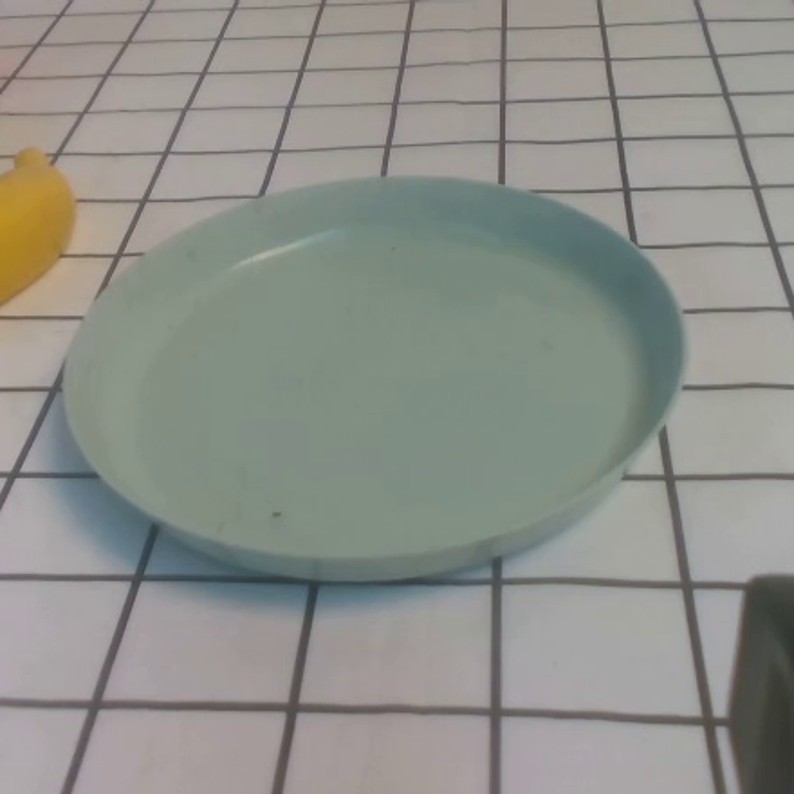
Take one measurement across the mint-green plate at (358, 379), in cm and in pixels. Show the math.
Physical span ≈ 19.5 cm
Edges: (65, 379), (679, 379)
Apparent span = 679 − 65 = 614 px
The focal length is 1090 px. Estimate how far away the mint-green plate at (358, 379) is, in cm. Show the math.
Distance from the camera = focal length × physical span ÷ apparent span = 1090 × 19.5 ÷ 614 = 34.6 cm
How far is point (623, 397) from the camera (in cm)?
35.2
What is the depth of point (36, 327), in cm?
40.8
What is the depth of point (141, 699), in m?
0.28
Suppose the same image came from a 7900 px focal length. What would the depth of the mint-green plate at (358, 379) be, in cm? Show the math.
Distance from the camera = focal length × physical span ÷ apparent span = 7900 × 19.5 ÷ 614 = 250.9 cm
